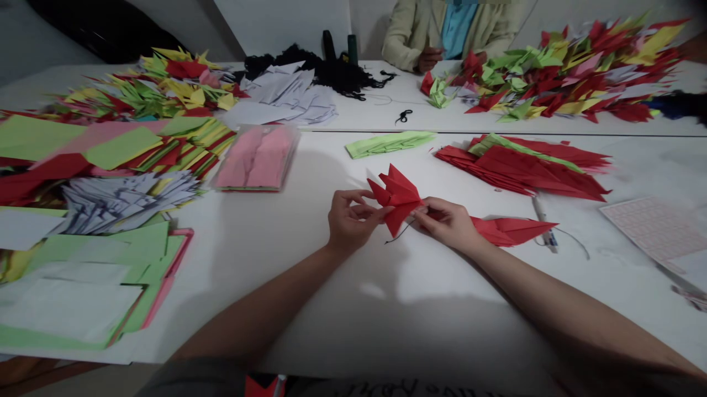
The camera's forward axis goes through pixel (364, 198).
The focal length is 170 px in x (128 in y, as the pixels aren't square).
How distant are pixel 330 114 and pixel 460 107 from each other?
380 mm

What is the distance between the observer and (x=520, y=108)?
0.441 m

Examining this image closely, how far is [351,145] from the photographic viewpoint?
0.429 metres

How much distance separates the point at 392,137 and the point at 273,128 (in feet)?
0.946

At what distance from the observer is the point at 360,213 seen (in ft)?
0.885

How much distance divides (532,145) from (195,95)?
85.3 centimetres

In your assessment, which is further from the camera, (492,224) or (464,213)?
(492,224)

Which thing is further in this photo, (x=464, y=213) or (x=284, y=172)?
(x=284, y=172)

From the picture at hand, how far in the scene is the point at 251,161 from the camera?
1.221 ft

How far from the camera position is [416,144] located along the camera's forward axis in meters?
0.433

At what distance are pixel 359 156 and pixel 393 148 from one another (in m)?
0.087

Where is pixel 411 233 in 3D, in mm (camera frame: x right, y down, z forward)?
(86, 86, 319)

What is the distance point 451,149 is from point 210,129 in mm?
601

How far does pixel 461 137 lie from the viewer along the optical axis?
0.450 metres

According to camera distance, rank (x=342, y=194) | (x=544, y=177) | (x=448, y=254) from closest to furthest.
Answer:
(x=342, y=194)
(x=448, y=254)
(x=544, y=177)

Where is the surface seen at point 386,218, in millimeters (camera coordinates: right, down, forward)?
(29, 37, 236)

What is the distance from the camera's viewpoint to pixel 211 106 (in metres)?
0.504

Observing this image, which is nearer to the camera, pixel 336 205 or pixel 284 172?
pixel 336 205

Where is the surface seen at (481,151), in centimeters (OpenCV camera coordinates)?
(24.7, -13.0, 36.9)

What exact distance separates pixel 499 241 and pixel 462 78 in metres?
0.679

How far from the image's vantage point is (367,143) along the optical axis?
42.1cm

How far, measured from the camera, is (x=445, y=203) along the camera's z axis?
0.252m

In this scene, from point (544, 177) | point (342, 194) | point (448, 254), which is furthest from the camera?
point (544, 177)
